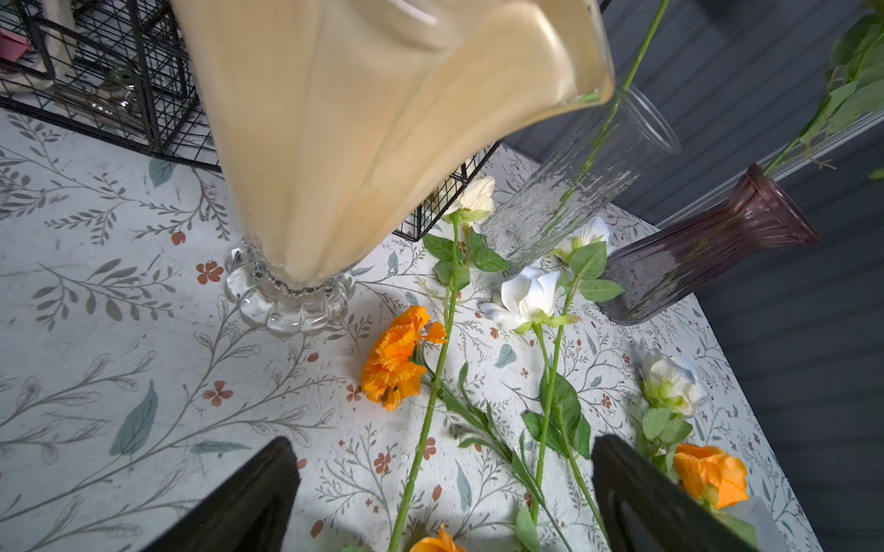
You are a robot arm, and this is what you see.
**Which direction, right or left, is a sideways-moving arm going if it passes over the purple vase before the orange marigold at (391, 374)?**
Left

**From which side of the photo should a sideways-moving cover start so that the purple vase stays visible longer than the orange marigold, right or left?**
Left

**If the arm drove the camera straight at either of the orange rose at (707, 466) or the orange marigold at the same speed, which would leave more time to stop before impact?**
The orange rose

